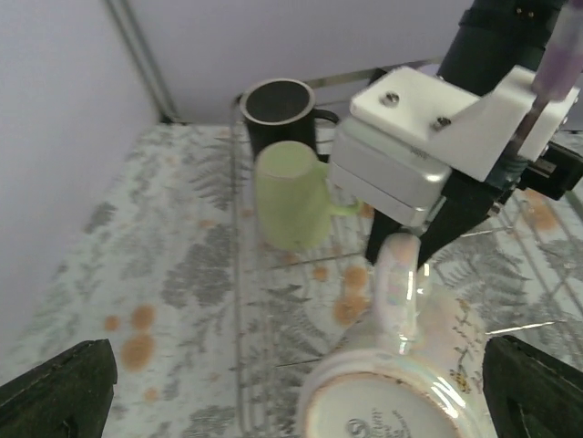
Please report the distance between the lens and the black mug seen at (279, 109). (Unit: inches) Maybe 17.1 in.
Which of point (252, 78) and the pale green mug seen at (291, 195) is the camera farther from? Looks like point (252, 78).
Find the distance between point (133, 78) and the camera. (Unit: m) Somewhere near 0.637 m.
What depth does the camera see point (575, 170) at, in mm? 163 mm from the camera.
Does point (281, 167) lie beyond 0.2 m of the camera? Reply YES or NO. YES
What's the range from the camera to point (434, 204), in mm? About 138 mm.
